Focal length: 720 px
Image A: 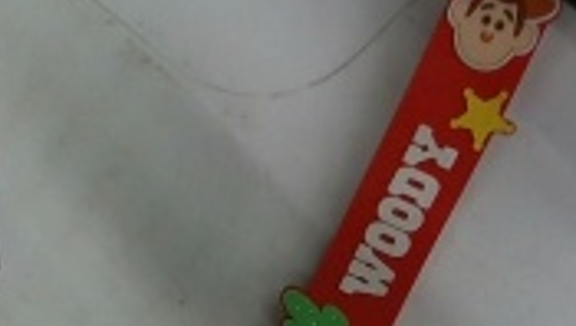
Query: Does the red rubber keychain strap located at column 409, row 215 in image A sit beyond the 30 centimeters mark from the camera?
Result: no
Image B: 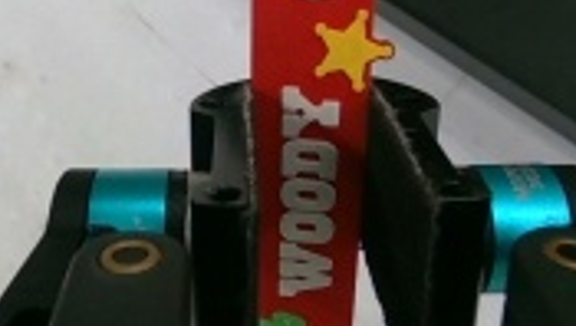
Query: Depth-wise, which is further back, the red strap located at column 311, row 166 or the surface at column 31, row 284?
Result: For the red strap located at column 311, row 166 versus the surface at column 31, row 284, the deeper object is the red strap located at column 311, row 166.
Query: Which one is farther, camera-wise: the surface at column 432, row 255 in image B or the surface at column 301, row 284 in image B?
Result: Measured from the camera, the farther of the surface at column 432, row 255 in image B and the surface at column 301, row 284 in image B is the surface at column 301, row 284 in image B.
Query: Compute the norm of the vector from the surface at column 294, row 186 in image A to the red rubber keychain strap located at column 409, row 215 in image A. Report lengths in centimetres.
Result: Measured in 3D, the distance from the surface at column 294, row 186 in image A to the red rubber keychain strap located at column 409, row 215 in image A is 2.2 centimeters.
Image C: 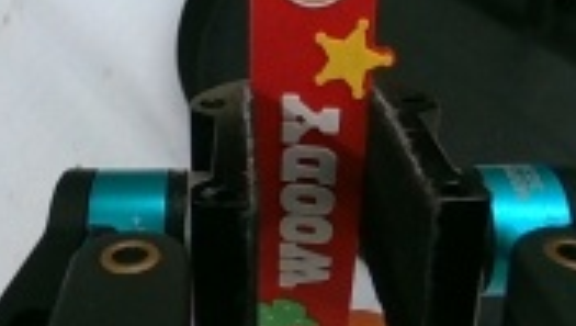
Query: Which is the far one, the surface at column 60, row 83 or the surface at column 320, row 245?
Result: Seen from the camera, of the surface at column 60, row 83 and the surface at column 320, row 245 the further one is the surface at column 60, row 83.
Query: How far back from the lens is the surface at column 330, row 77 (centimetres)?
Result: The surface at column 330, row 77 is at a depth of 9.9 centimeters.
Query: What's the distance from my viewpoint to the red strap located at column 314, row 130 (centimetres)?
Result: The distance from the camera to the red strap located at column 314, row 130 is 10.4 centimeters.
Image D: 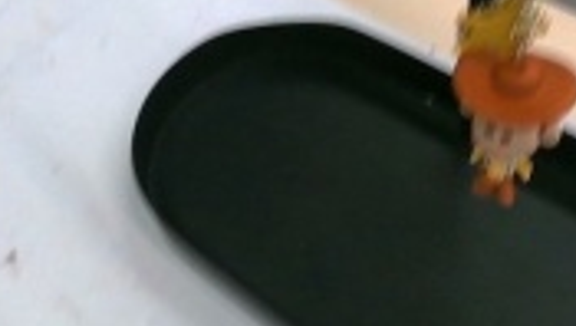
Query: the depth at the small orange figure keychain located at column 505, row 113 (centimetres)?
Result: The small orange figure keychain located at column 505, row 113 sits 24.1 centimeters from the camera.
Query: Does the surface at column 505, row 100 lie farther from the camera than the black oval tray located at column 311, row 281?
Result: no
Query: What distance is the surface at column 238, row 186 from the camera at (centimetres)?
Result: Seen from the camera, the surface at column 238, row 186 lies at a depth of 37.9 centimeters.
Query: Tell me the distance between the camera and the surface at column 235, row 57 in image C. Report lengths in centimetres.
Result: The depth of the surface at column 235, row 57 in image C is 37.7 centimeters.
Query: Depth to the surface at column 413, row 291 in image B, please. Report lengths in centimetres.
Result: Relative to the camera, the surface at column 413, row 291 in image B sits at a depth of 8.5 centimeters.
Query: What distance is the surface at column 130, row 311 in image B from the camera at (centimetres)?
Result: The distance between the lens and the surface at column 130, row 311 in image B is 6.2 centimeters.
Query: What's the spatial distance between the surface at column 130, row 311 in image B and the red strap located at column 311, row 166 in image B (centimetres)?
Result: Going straight from the surface at column 130, row 311 in image B to the red strap located at column 311, row 166 in image B covers 4.7 centimeters.
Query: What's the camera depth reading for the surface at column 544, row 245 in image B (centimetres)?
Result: The photo places the surface at column 544, row 245 in image B at a depth of 7.3 centimeters.
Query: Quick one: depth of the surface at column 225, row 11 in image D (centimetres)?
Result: The surface at column 225, row 11 in image D has a depth from the camera of 45.1 centimeters.
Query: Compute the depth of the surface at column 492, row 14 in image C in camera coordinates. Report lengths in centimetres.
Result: The surface at column 492, row 14 in image C lies at roughly 35.0 centimeters from the camera.
